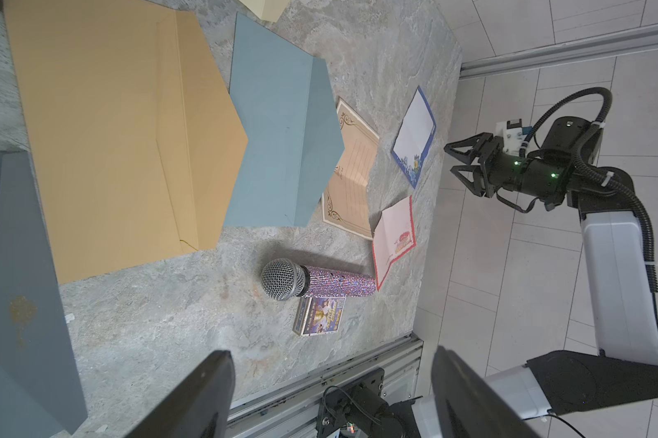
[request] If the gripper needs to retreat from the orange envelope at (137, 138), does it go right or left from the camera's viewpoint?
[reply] Right.
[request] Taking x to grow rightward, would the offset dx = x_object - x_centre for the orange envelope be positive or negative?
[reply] Negative.
